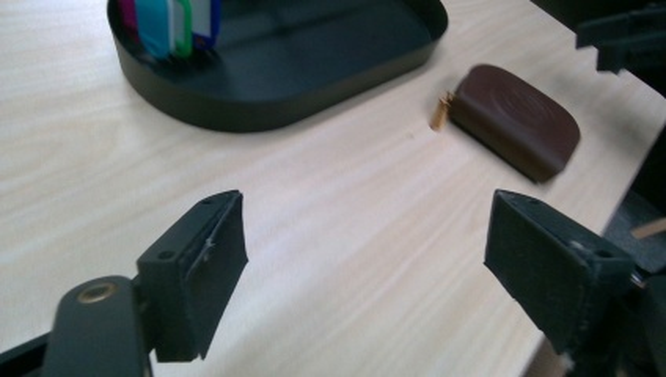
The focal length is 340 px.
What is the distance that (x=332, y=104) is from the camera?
9.93 inches

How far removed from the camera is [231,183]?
19.9 cm

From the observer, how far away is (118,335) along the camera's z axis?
5.3 centimetres

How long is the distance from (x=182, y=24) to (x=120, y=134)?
7.7cm

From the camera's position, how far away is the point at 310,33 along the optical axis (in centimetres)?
29.6

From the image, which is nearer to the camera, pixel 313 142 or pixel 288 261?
pixel 288 261

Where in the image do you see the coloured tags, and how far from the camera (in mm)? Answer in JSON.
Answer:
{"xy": [168, 18], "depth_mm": 200}

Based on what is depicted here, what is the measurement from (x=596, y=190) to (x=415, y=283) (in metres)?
0.209

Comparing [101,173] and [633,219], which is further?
[633,219]

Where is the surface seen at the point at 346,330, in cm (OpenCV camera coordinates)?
(0.7, 7.2, 17.3)

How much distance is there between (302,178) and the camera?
215mm

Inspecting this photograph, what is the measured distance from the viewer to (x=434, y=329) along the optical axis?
18.6 cm

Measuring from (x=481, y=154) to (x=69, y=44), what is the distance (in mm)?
303

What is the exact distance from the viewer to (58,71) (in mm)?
207

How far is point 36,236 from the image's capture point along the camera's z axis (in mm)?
157

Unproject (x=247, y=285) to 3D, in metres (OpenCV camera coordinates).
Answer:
(-0.043, 0.049, 0.172)

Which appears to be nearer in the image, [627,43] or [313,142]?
[313,142]

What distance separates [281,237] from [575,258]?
0.478ft
